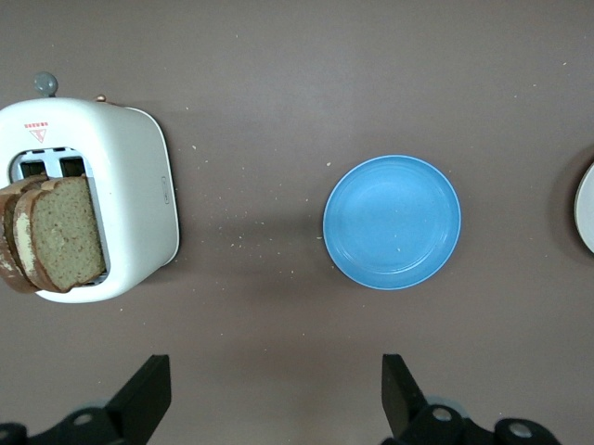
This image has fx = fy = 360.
depth at point (565, 223) - 53.9 centimetres
estimated depth of point (282, 432) - 62.4 centimetres
point (501, 77) distance to camera - 49.7 centimetres
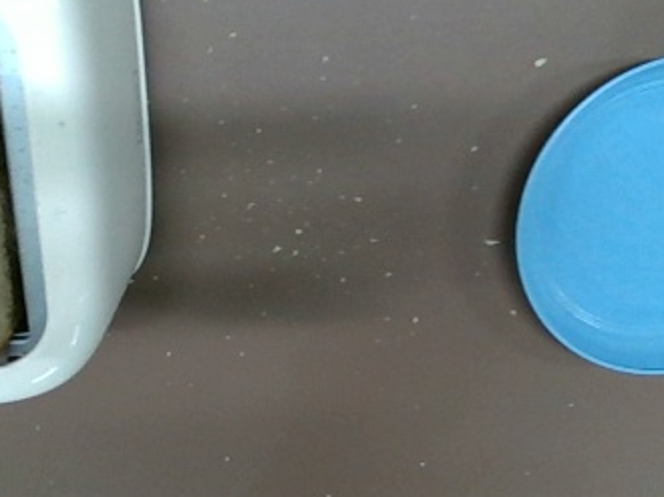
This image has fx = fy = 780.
depth at point (254, 240) - 47.7 centimetres
estimated depth of point (363, 487) - 54.3 centimetres
point (286, 268) distance to camera - 48.5 centimetres
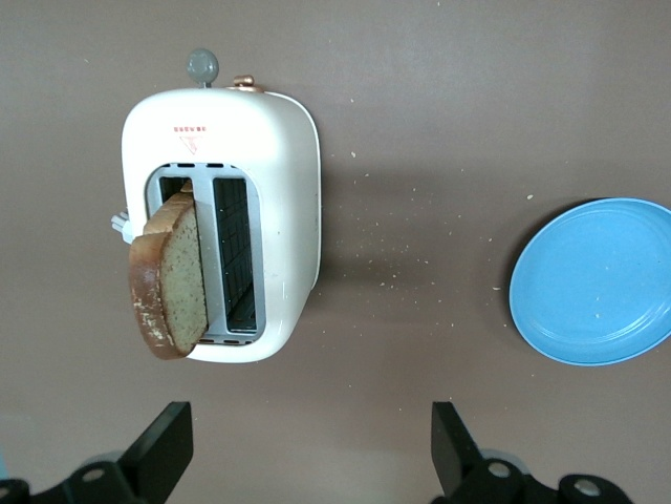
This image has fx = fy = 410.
depth at point (31, 456) - 63.5 centimetres
estimated depth of point (31, 116) - 45.6 centimetres
point (165, 340) distance to camera - 26.6 centimetres
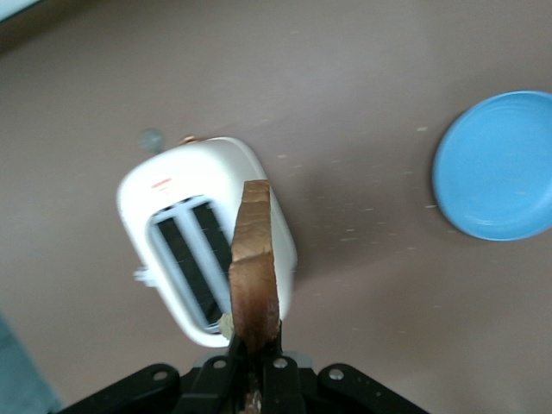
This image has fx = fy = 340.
depth at point (276, 41) - 44.2 centimetres
estimated depth of point (345, 159) - 47.4 centimetres
point (161, 52) distance to camera - 45.3 centimetres
